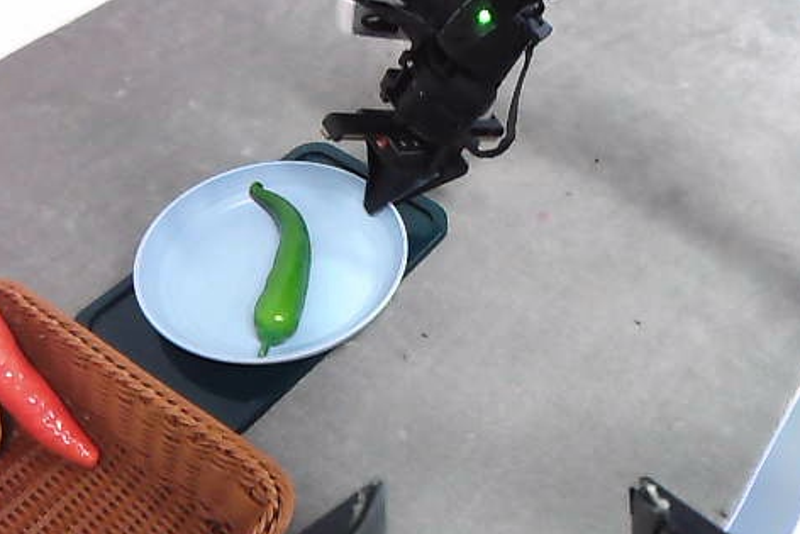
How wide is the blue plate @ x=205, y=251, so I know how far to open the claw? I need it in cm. 20.2 centimeters
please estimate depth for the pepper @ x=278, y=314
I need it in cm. 55.9 centimeters
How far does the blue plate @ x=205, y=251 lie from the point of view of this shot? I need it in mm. 617 millimeters
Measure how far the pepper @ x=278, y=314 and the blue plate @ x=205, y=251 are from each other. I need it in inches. 4.3 inches
